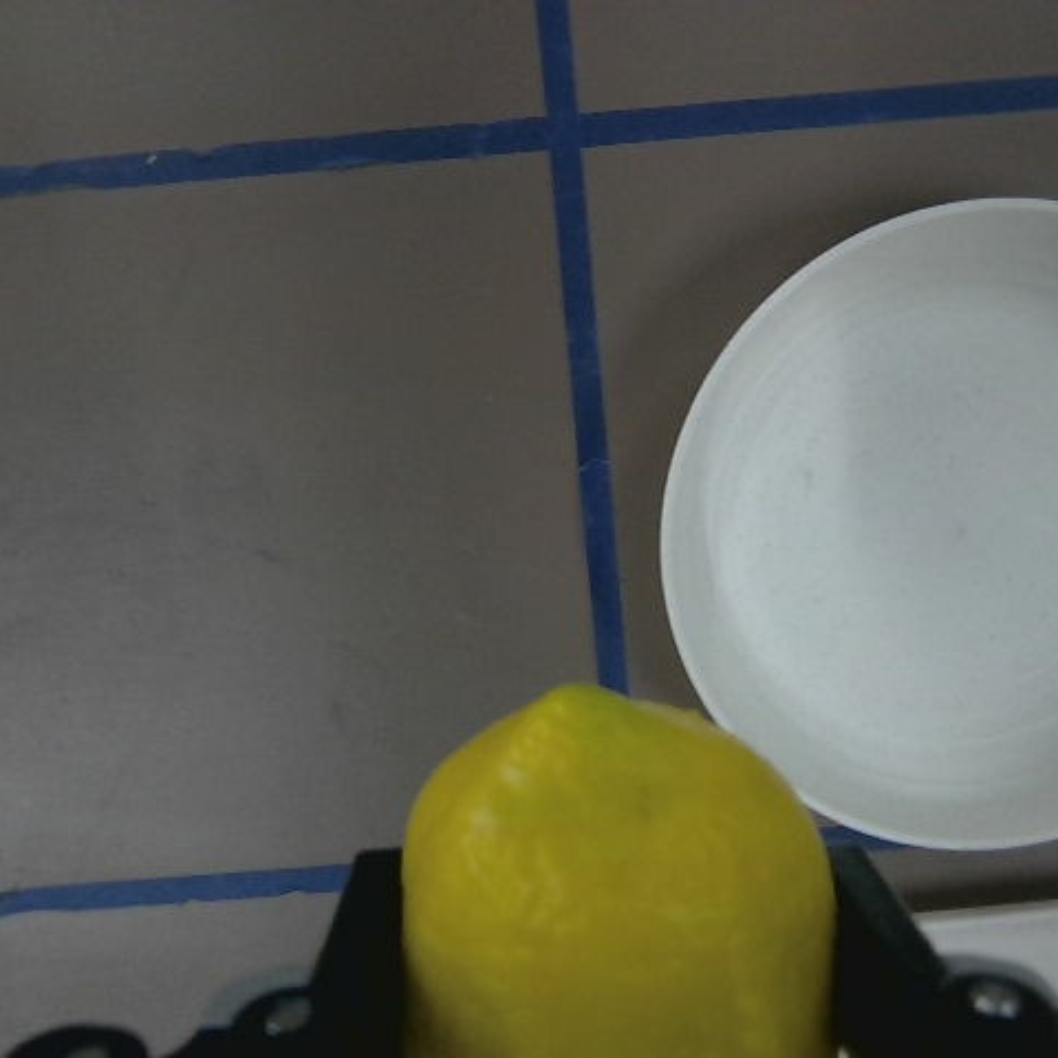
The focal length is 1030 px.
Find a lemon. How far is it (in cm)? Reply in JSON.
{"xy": [622, 898], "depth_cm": 12.0}
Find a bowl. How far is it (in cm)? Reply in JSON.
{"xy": [946, 530], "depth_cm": 33.2}
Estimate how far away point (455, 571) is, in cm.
33.8
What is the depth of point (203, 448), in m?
0.332
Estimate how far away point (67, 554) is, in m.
0.338
